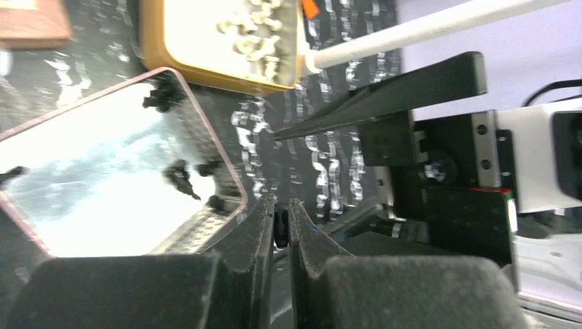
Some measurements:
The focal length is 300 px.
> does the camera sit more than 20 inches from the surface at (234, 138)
No
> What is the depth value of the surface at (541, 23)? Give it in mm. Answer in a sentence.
The depth of the surface at (541, 23) is 584 millimeters.
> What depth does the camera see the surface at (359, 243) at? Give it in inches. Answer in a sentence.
Along the camera's viewing axis, the surface at (359, 243) is 8.4 inches out.
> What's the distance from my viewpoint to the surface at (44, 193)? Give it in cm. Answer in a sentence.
The estimated depth of the surface at (44, 193) from the camera is 25.5 centimeters.
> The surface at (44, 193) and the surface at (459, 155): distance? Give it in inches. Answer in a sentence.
From the surface at (44, 193) to the surface at (459, 155) it is 12.9 inches.
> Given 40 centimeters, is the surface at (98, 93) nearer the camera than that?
Yes
